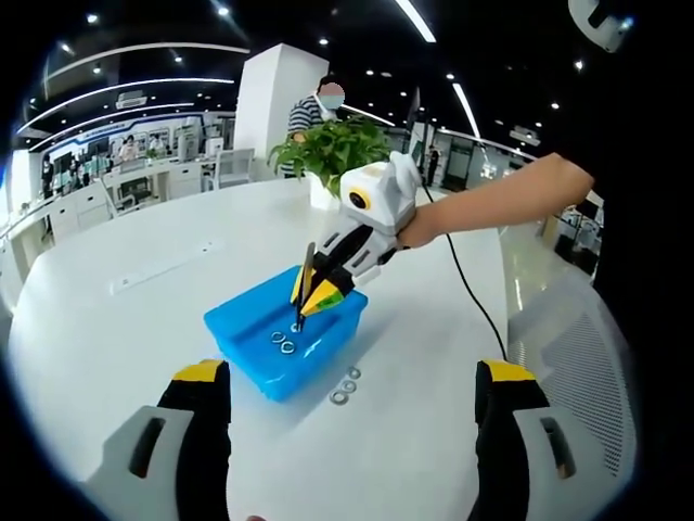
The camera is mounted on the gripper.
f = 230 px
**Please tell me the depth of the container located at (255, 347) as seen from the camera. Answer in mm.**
245mm.

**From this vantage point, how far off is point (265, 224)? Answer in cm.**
59.8cm.

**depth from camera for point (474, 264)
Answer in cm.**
54.9cm.

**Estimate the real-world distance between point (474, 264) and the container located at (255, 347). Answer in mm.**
546mm.

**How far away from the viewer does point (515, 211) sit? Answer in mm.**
231mm.

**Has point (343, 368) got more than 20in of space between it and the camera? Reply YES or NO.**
NO.

